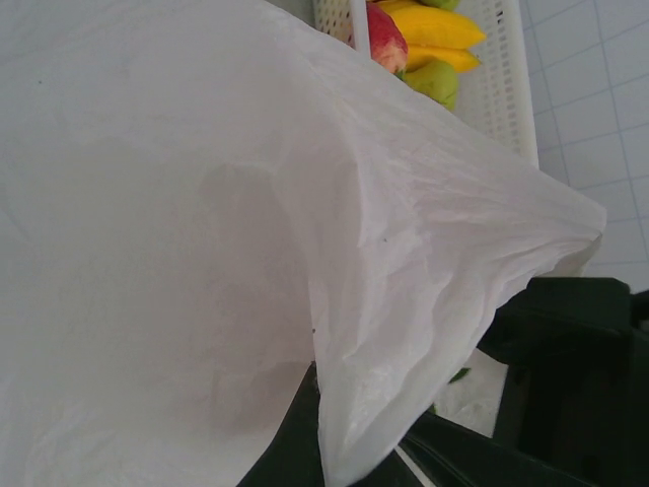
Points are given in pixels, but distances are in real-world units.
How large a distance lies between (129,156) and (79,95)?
43 millimetres

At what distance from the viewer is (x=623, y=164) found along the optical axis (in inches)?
24.75

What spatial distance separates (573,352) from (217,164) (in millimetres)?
199

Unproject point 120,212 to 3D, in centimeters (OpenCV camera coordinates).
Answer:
(-11.8, -1.9, 23.0)

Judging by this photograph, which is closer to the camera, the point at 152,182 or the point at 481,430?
the point at 152,182

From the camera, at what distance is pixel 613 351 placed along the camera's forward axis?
0.124 metres

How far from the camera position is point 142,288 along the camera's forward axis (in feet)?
0.759

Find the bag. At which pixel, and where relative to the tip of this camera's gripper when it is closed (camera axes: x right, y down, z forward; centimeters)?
(153, 255), offset (-10.1, -2.7, 13.8)

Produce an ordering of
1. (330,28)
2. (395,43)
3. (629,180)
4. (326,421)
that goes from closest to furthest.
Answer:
1. (326,421)
2. (395,43)
3. (330,28)
4. (629,180)

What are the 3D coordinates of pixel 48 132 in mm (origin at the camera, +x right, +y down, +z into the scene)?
(-157, -64, 224)

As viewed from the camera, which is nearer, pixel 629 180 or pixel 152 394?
pixel 152 394

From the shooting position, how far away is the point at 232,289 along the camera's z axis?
0.241 m

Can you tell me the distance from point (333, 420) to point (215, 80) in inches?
8.50

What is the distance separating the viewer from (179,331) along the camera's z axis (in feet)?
0.770

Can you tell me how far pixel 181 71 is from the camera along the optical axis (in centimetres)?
23.3

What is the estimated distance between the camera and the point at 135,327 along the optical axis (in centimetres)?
22.8

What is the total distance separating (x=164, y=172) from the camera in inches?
9.30

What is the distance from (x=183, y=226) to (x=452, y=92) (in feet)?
1.102
